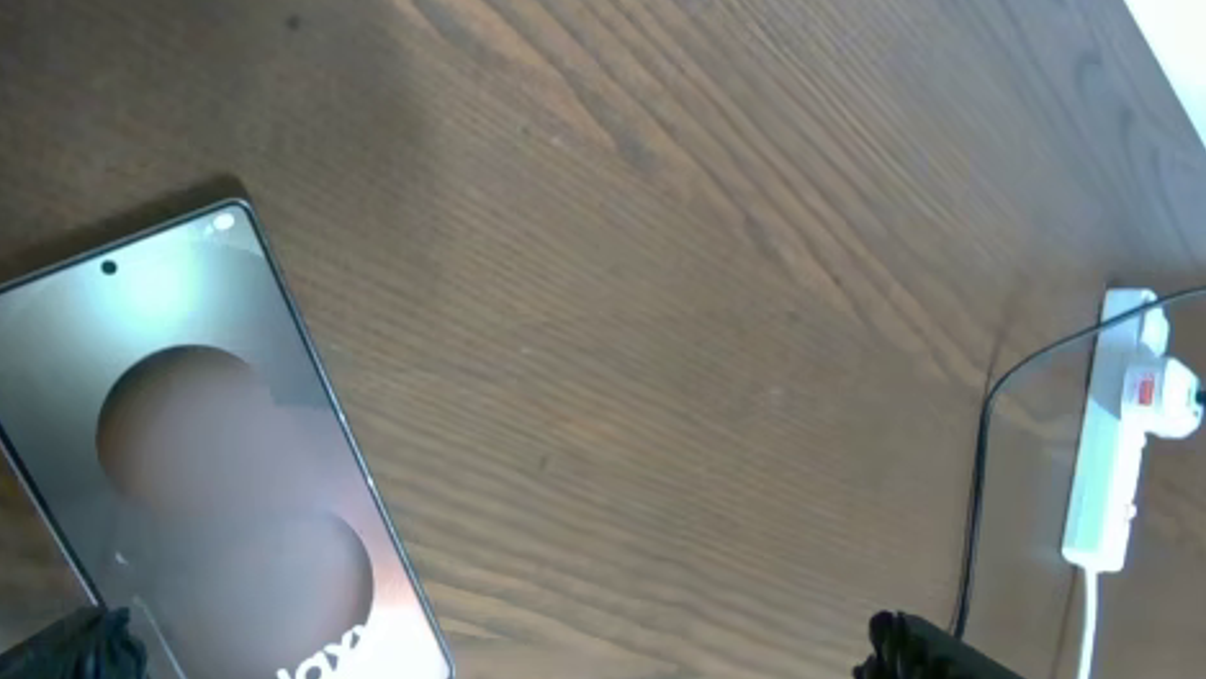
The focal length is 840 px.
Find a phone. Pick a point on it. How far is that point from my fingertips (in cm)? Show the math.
Where the fingertips would meet: at (515, 660), depth ≈ 9.5 cm
Phone: at (137, 363), depth ≈ 20.4 cm
Ahead = object depth - fingertip depth = 20.4 - 9.5 = 10.9 cm
Right of the fingertips ≈ -9.4 cm
Down from the fingertips ≈ -3.4 cm
Straight-line distance = sqrt(ahead^2 + right^2 + down^2) = sqrt(10.9^2 + (-9.4)^2 + (-3.4)^2) = 14.8 cm
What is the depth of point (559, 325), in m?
0.300
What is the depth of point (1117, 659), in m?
0.690
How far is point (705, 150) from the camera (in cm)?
34.3
